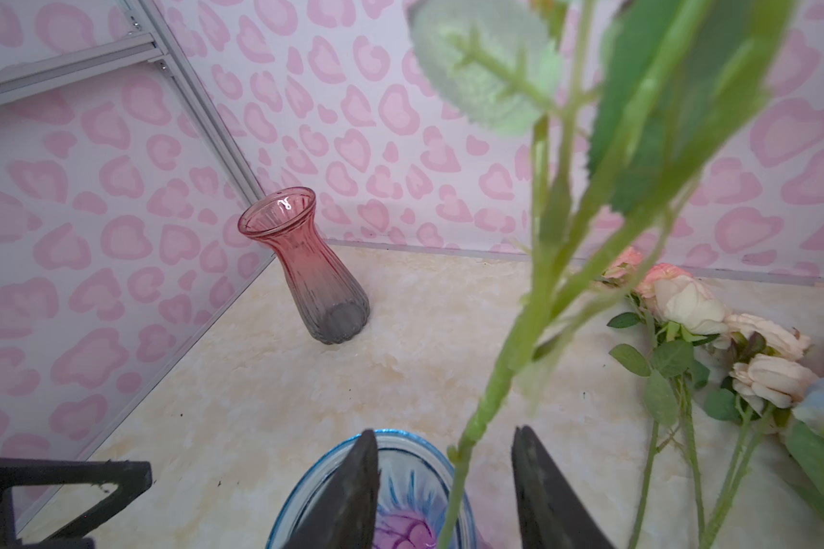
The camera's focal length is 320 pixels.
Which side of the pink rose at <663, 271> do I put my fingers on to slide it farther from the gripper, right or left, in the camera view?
left
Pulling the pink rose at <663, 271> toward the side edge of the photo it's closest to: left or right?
right
